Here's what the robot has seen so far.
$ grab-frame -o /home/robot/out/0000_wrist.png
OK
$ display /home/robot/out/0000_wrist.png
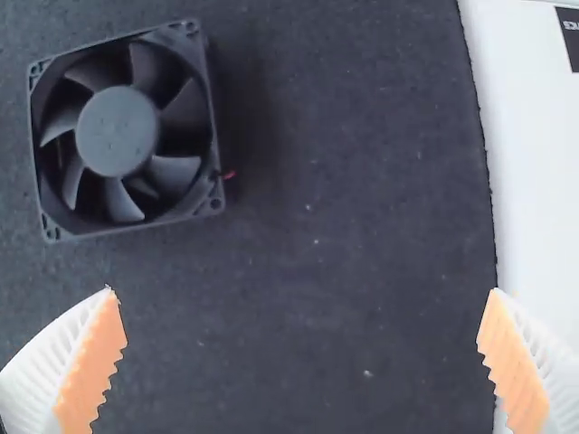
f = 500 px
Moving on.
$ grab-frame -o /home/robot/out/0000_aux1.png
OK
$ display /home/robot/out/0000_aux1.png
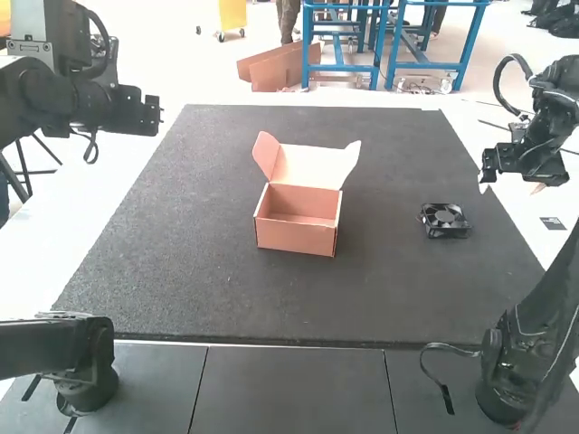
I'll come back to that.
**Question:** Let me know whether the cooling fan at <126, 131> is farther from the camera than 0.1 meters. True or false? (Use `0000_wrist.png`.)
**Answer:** True.

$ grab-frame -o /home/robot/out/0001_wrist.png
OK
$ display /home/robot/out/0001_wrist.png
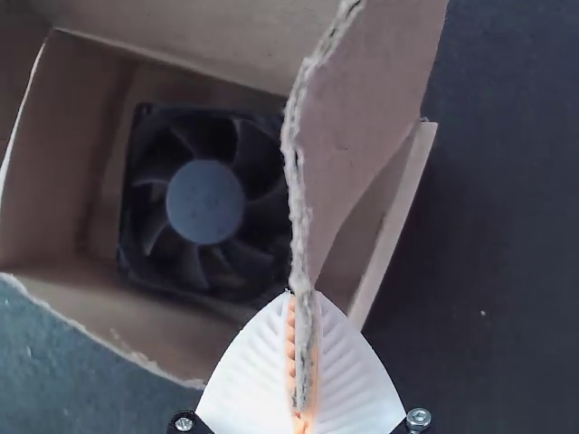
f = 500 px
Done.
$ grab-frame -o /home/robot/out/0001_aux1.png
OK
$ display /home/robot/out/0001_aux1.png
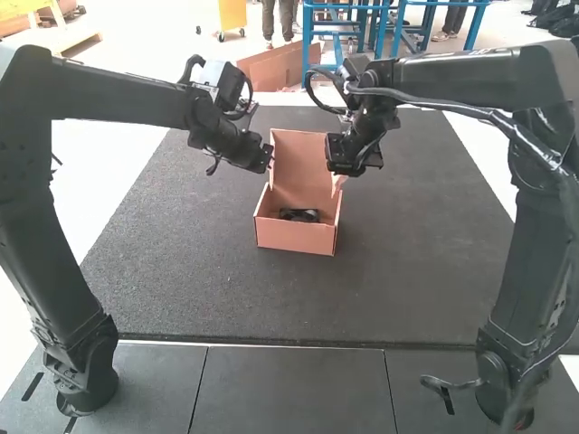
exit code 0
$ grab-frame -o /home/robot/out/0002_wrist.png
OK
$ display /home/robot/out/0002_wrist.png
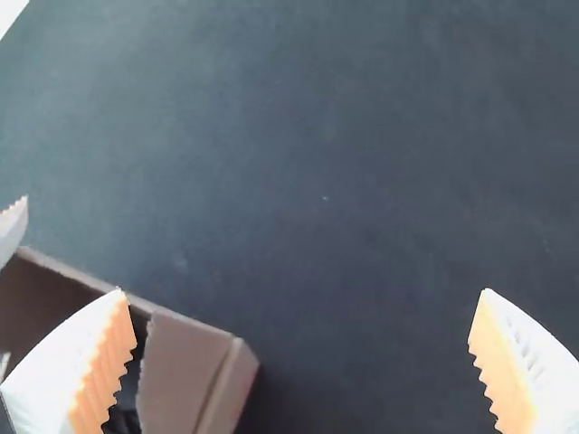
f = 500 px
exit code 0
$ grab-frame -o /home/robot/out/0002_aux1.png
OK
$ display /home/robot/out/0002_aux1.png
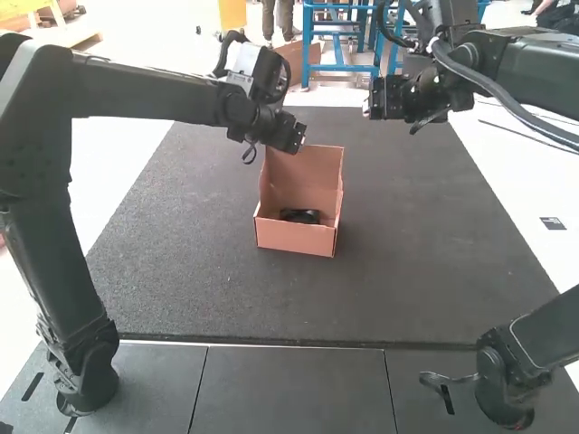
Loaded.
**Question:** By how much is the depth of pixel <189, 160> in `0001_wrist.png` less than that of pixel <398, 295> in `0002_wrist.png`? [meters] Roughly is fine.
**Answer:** 0.18 meters.

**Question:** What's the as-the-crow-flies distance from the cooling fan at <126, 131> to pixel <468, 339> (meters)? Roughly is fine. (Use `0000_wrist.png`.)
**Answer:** About 0.22 meters.

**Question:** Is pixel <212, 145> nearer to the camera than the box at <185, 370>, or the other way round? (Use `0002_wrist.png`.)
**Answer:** The box at <185, 370>.

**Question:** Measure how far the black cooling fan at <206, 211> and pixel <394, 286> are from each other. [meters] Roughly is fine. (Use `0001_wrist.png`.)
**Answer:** About 0.10 meters.

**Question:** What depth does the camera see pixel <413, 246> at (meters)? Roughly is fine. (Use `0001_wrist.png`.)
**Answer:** About 0.25 meters.

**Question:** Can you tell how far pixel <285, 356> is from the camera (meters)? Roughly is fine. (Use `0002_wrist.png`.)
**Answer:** About 0.40 meters.

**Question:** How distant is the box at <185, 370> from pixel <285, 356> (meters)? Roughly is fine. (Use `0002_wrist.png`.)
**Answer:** About 0.11 meters.

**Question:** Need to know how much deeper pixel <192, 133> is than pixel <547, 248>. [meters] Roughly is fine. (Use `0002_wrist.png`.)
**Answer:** About 0.09 meters.

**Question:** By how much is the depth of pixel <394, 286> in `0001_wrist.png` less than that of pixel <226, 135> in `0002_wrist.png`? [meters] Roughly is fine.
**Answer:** 0.26 meters.

